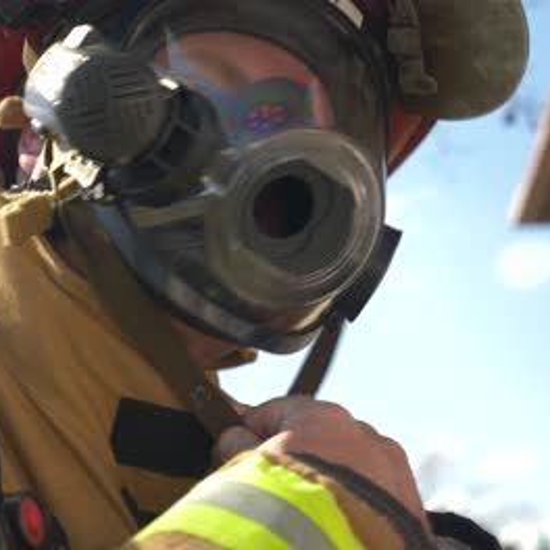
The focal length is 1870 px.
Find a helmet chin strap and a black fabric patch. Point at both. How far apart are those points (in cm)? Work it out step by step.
Helmet chin strap: pixel (142, 319), depth: about 110.9 cm
Black fabric patch: pixel (159, 440), depth: about 109.3 cm
Gap in the image plane: about 7.1 cm
Depth gap = 110.9 - 109.3 = 1.6 cm
Straight-line distance = sqrt(gap in the image plane^2 + depth gap^2) = sqrt(7.1^2 + 1.6^2) = 7.3 cm
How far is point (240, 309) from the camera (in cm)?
113.1
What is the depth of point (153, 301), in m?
1.121
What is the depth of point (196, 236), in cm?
111.1
